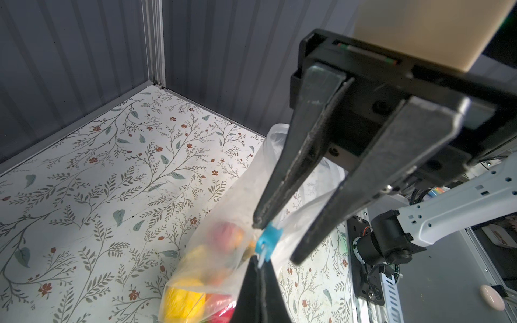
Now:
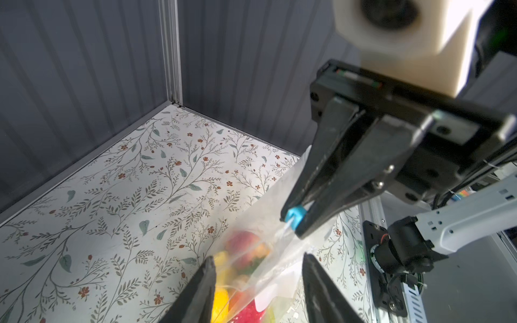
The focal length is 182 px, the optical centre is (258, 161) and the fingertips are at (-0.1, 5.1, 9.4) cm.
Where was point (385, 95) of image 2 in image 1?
[405, 74]
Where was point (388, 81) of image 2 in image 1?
[403, 59]
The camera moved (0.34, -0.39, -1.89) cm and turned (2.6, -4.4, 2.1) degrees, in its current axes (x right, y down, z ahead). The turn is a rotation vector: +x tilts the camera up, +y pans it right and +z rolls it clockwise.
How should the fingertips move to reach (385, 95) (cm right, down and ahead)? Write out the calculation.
In image 1: (405, 74)
Lens distortion: small
Without the rotation = (405, 74) rotated by (-2.6, 4.4, -2.1) degrees = (423, 73)
Disparity in x = 423 - 385 = 38 px
Pixels from centre = 423 - 258 = 165 px
Depth = (focal length · move right - pixels from centre · move ahead) / disparity = (182 · 0.34 - 165 · (-1.89)) / 38 = (61.88 - (-311.85)) / 38 = 373.73 / 38 = 9.8 cm
Right of the camera ≈ 6.9 cm
Down from the camera ≈ -3.3 cm
Offset = (right, down, depth) - fingertips = (6.9, -3.3, 9.8) - (-0.1, 5.1, 9.4) = (7.0, -8.4, 0.4) cm
Between the fingers? no
